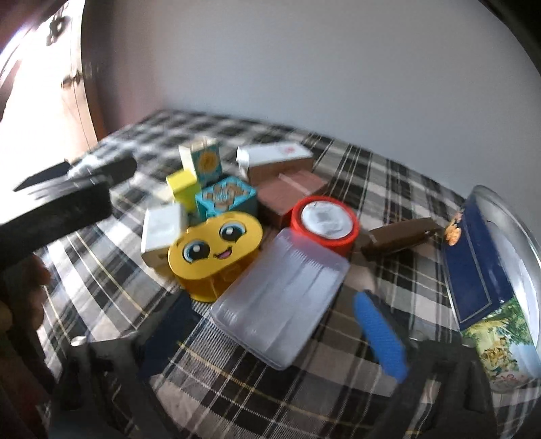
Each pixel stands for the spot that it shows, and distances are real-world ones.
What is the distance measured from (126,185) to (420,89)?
0.42 m

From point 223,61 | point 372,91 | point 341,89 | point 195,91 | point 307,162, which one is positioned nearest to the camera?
point 307,162

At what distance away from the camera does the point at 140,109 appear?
44.7cm

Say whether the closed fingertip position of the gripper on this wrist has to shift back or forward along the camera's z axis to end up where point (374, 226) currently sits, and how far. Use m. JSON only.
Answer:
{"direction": "forward", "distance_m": 0.050}

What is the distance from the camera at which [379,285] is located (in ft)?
0.45

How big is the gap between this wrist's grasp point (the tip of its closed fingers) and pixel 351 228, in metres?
0.07

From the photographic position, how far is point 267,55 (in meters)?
0.26

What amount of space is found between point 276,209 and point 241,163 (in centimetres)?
7.0

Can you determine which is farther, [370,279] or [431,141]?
[431,141]

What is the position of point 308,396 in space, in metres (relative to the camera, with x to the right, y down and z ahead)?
(0.020, 0.091, 0.087)

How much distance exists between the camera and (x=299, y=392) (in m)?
0.09

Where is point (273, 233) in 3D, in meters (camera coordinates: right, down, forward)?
(0.000, 0.001, 0.164)

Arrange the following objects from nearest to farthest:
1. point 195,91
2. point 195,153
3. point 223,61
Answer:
point 195,153 → point 223,61 → point 195,91

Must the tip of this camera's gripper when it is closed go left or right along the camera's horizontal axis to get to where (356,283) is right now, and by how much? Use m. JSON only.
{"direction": "right", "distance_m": 0.059}

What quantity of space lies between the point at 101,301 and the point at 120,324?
28mm

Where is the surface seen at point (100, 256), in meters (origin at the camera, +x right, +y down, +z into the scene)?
(-0.149, 0.021, 0.133)

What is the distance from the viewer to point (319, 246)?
13.3 cm

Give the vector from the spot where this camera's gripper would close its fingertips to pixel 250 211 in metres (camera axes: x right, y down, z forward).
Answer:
(-0.019, -0.052, 0.031)

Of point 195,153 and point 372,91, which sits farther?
point 372,91

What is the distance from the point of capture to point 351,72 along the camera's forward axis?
0.23 m

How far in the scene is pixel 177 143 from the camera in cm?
26.6

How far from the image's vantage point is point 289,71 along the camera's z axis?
0.27 metres

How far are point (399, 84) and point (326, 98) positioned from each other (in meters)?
0.12

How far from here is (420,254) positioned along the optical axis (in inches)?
6.30

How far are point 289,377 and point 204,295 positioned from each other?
0.227 feet

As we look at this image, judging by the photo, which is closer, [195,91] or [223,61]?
[223,61]

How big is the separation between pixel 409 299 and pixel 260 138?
27.2 centimetres
